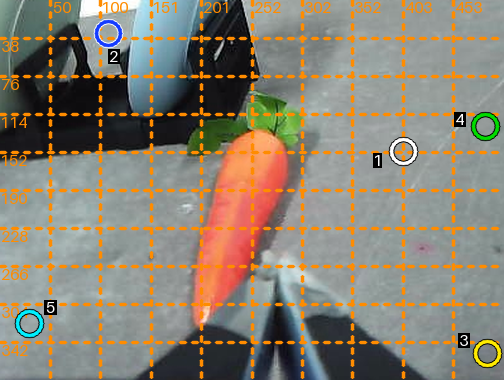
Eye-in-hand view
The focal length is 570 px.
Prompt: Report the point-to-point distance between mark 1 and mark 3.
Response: Best guess: 16.3 cm.

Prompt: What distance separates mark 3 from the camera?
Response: Around 24.2 cm.

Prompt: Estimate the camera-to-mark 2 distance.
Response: It's about 73.4 cm away.

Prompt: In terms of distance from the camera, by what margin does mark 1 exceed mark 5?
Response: The gap is 4.9 cm.

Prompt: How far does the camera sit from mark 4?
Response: It's about 37.6 cm away.

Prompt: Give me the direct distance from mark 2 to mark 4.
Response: About 52.0 cm apart.

